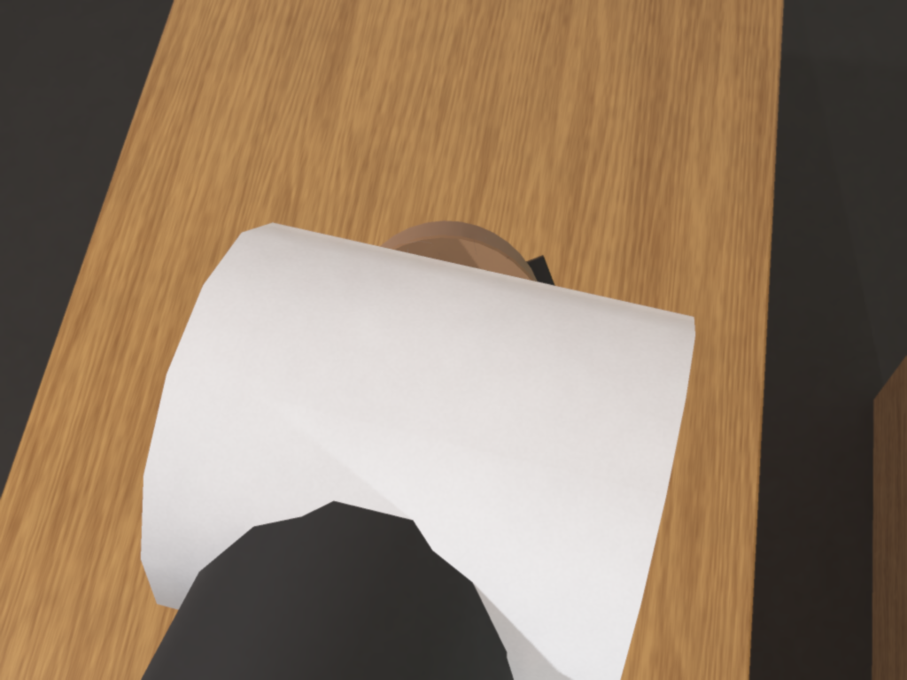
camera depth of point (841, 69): 208.9 centimeters
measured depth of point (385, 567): 23.0 centimeters
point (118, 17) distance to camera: 217.8 centimeters
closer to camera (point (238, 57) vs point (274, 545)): Point (274, 545)
